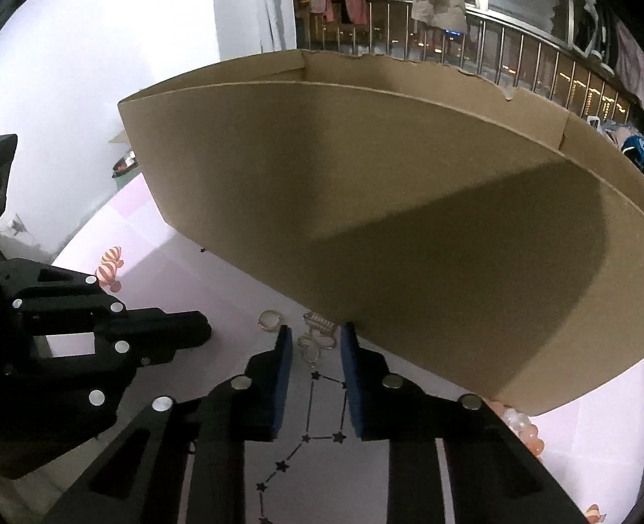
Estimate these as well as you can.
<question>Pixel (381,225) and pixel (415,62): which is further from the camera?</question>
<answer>pixel (415,62)</answer>
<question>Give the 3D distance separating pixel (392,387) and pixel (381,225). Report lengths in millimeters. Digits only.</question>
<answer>49</answer>
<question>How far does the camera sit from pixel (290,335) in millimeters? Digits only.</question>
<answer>118</answer>
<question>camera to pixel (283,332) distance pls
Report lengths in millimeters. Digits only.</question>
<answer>113</answer>
